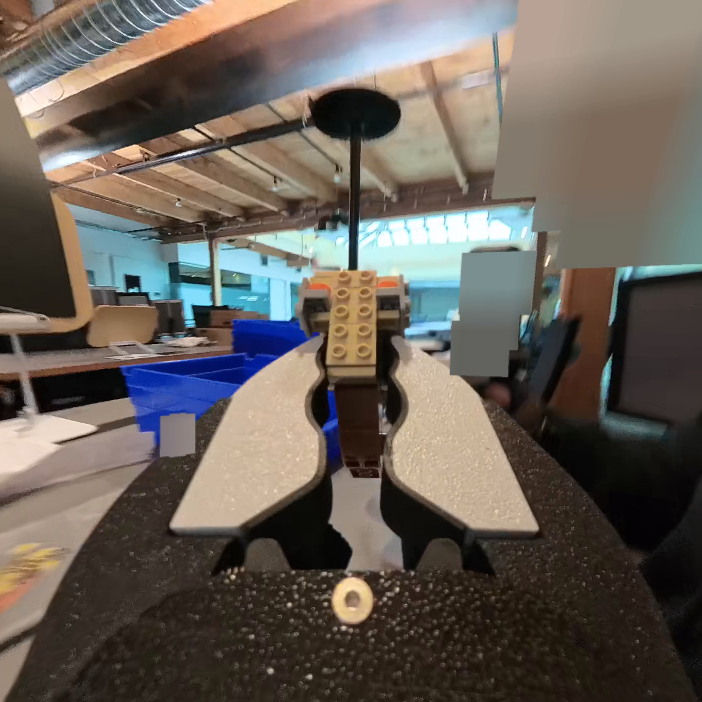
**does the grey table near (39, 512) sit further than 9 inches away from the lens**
Yes.

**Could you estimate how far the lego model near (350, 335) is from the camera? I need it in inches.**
Somewhere near 4.4 inches.

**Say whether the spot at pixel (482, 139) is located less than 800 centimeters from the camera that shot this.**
Yes.

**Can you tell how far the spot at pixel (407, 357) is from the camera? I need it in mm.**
Somewhere near 111 millimeters.

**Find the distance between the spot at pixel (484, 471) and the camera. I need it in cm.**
7.1 centimeters, roughly.

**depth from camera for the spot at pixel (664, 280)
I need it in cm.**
Estimated at 66.5 centimeters.

